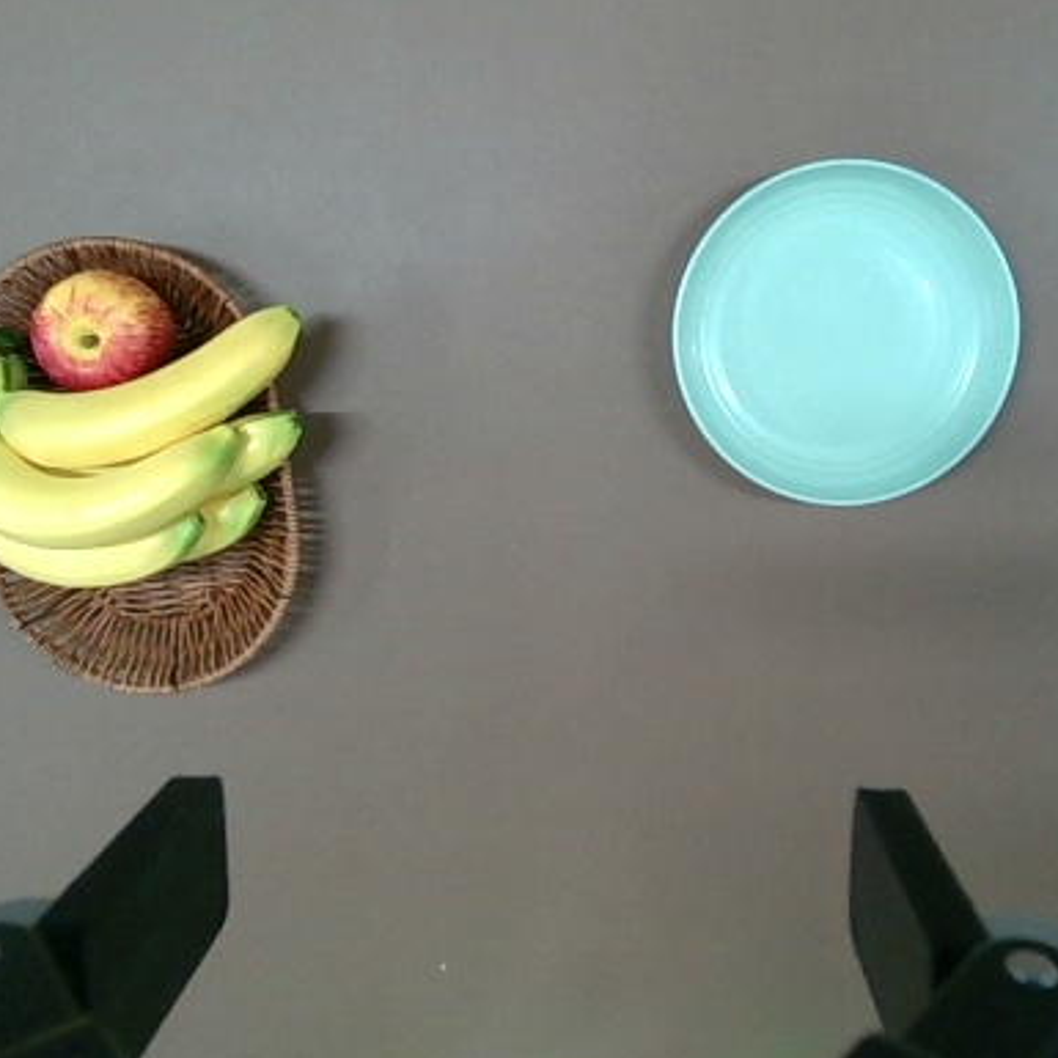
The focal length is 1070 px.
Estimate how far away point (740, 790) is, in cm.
68.1
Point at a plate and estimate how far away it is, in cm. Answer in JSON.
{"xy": [847, 317], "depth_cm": 63.2}
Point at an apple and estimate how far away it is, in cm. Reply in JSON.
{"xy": [100, 325], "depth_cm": 58.8}
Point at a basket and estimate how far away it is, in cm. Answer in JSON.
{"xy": [179, 627], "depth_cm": 67.5}
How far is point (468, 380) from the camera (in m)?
0.655
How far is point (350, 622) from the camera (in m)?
0.681
